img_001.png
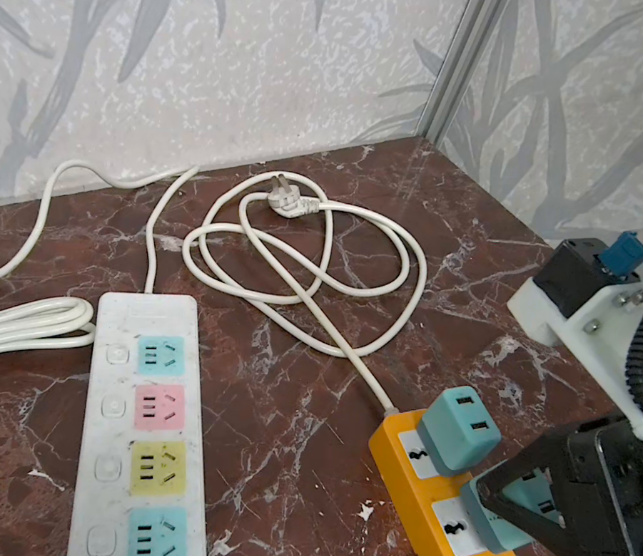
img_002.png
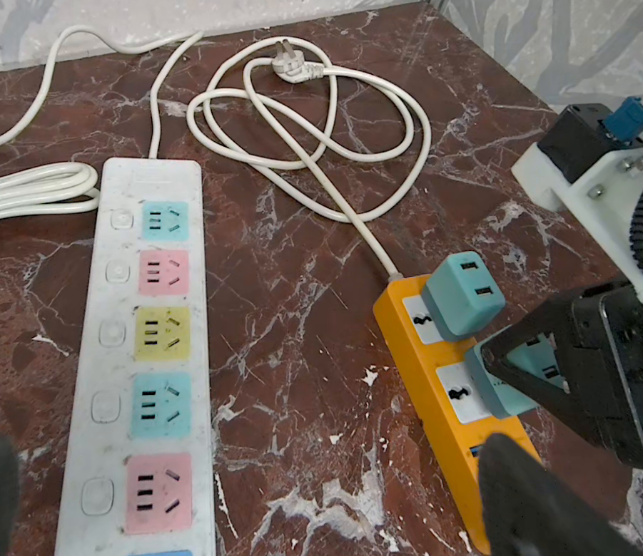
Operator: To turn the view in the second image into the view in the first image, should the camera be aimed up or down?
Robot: up
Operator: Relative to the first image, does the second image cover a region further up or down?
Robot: down
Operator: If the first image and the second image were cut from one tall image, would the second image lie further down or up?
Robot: down
